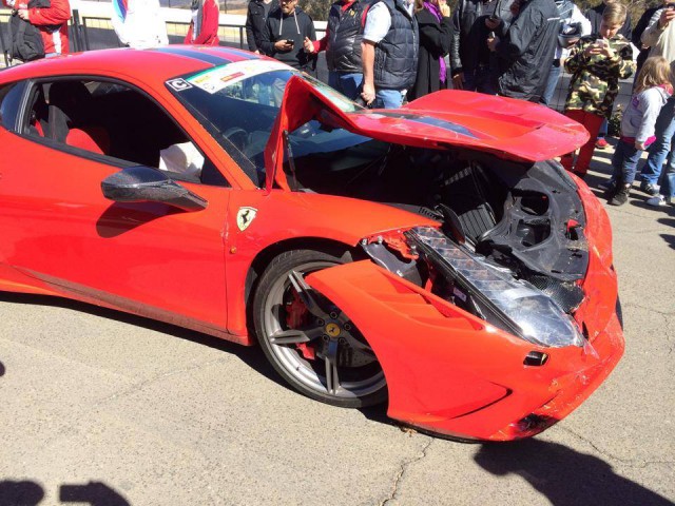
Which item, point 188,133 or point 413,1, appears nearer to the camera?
point 188,133

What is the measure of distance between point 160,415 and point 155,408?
0.06m

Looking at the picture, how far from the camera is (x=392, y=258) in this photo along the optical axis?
2510 millimetres

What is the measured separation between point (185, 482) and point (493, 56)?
16.7ft

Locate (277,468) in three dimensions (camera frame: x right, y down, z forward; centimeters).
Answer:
(-23, 83, 241)

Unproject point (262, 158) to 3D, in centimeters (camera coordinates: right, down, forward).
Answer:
(-36, -45, 295)

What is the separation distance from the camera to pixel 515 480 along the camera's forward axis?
2.36m

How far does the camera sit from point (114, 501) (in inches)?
88.3

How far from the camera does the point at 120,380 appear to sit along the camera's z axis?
2.95 metres

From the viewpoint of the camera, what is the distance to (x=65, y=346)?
322 centimetres

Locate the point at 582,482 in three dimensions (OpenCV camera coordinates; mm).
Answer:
(926, 866, 2355)

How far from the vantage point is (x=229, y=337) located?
9.70 feet

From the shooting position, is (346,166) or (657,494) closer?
(657,494)

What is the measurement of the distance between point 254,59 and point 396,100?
7.47 feet

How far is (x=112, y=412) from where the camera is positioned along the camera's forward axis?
271 cm

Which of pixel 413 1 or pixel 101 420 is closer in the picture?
pixel 101 420

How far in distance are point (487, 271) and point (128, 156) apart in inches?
81.7

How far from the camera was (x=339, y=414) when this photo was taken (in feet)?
8.93

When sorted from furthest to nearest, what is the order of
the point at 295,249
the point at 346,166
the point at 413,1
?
the point at 413,1, the point at 346,166, the point at 295,249

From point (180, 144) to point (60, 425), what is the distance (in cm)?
144

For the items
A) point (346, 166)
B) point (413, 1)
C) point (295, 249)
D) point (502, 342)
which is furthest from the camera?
point (413, 1)

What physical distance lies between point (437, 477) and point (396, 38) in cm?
405

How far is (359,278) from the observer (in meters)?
2.42
